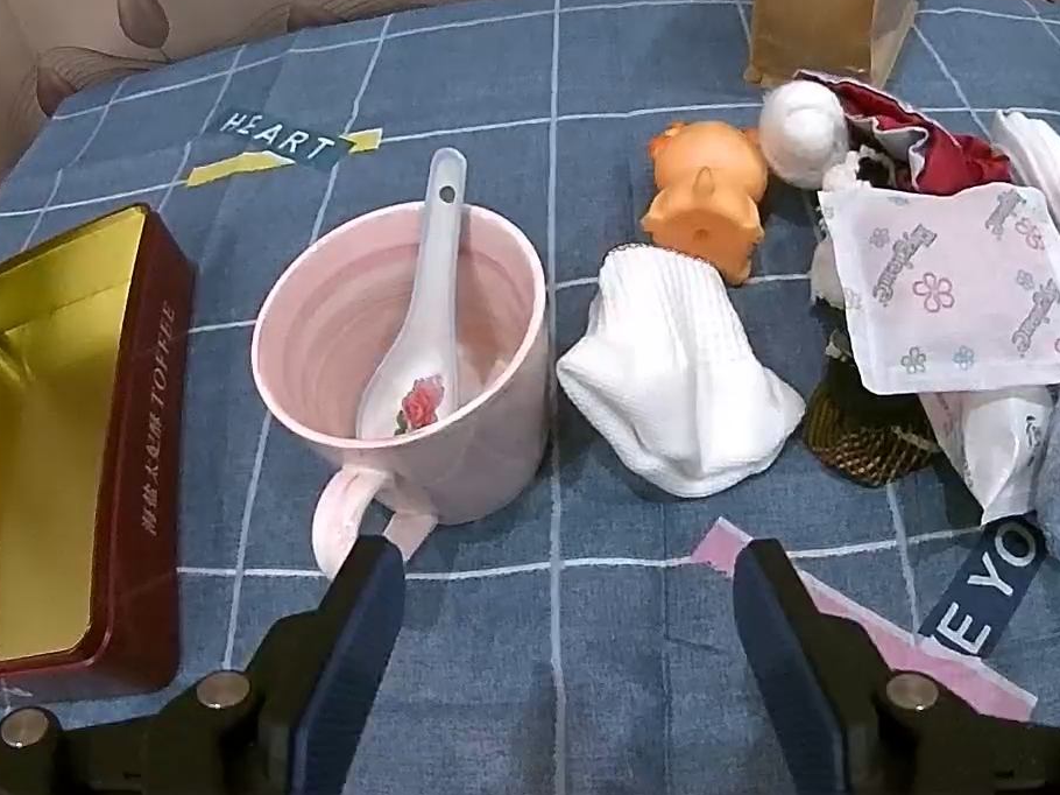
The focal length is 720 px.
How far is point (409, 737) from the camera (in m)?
0.208
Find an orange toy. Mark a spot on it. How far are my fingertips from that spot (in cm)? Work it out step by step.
Where the fingertips would meet: at (565, 543), depth ≈ 13.1 cm
Orange toy: at (711, 170), depth ≈ 29.0 cm
Forward = object depth - fingertip depth = 29.0 - 13.1 = 15.9 cm
Right of the fingertips ≈ 6.1 cm
Down from the fingertips ≈ -11.4 cm
Distance = sqrt(forward^2 + right^2 + down^2) = sqrt(15.9^2 + 6.1^2 + (-11.4)^2) = 20.5 cm
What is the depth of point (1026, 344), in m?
0.201
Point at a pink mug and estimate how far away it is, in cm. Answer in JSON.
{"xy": [330, 317], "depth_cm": 24.8}
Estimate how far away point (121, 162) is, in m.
0.433
